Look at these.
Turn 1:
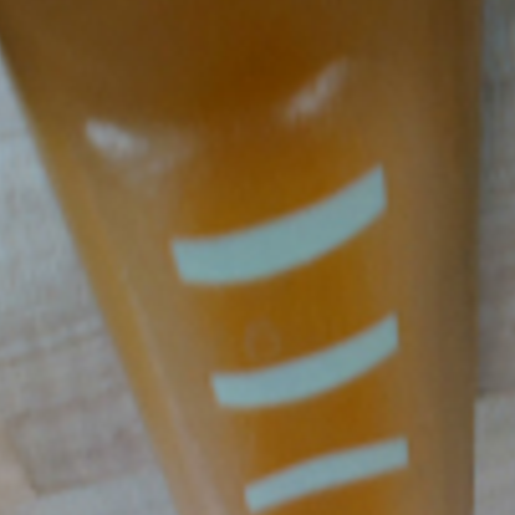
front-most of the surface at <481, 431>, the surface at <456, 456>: the surface at <456, 456>
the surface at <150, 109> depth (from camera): 2.5 inches
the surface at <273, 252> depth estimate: 2.7 inches
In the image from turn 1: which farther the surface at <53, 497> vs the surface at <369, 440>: the surface at <53, 497>
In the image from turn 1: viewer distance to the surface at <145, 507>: 4.8 inches
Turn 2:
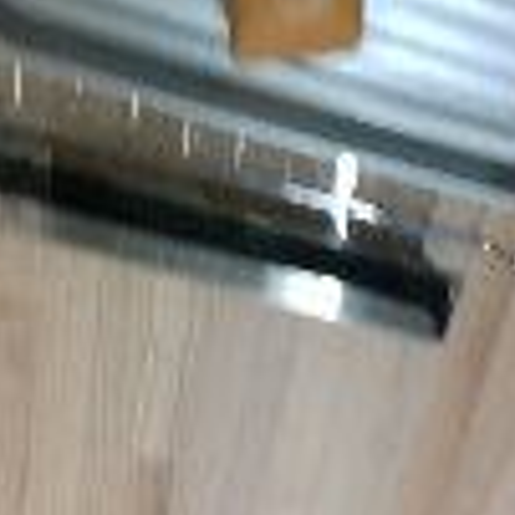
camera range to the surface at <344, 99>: 10.3 inches
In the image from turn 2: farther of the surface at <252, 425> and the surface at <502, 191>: the surface at <252, 425>
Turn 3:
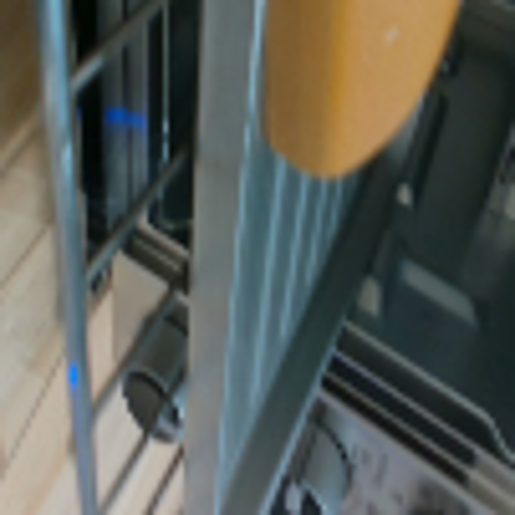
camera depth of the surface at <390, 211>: 11.6 inches
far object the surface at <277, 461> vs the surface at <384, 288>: the surface at <384, 288>
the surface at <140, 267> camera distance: 10.7 inches
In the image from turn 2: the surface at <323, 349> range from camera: 16.0 inches
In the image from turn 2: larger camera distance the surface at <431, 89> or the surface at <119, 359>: the surface at <119, 359>
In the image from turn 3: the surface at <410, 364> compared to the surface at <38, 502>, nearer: the surface at <410, 364>
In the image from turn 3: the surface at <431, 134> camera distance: 12.9 inches
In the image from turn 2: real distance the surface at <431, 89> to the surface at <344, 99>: 1.4 inches
